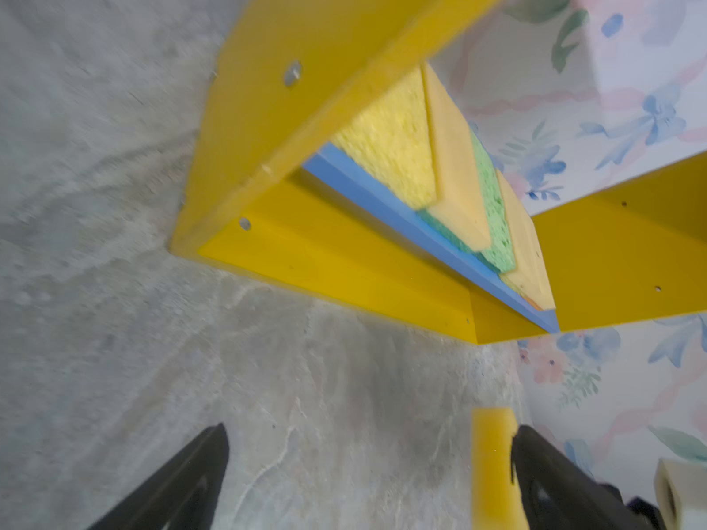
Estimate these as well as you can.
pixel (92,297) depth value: 17.6 centimeters
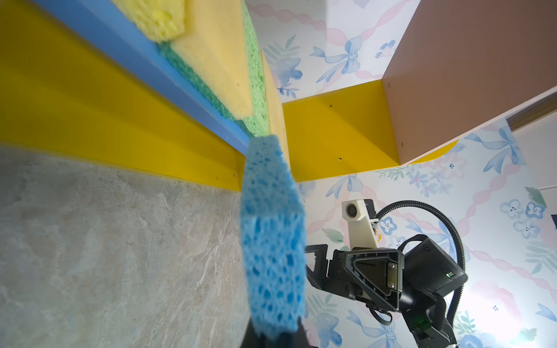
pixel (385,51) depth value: 63.3 centimeters
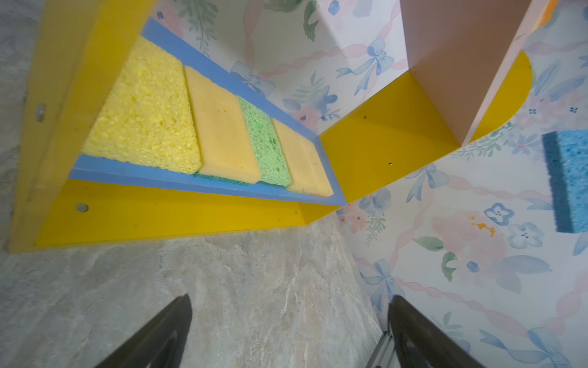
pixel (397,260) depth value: 77.0 centimeters
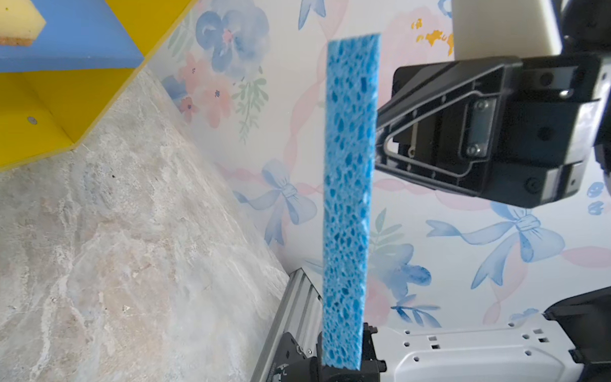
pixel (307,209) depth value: 73.5 centimeters
